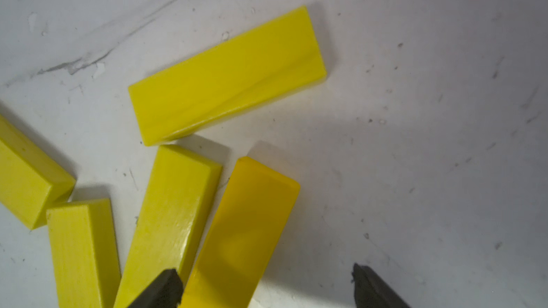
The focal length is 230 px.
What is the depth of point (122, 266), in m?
0.14
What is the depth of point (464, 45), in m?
0.10
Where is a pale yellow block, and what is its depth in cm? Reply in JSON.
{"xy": [169, 218], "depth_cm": 11.5}
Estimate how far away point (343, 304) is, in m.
0.11
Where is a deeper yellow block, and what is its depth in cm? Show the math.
Pixel: (241, 232)
Opposite edges: (201, 249), (262, 276)
Size in the image = √((262 − 201)² + (276 − 249)²) = 67 px
Actual size ≈ 3.0 cm
Distance = focal length × actual size ÷ size in the image = 230 × 3.0 ÷ 67 = 10.3 cm
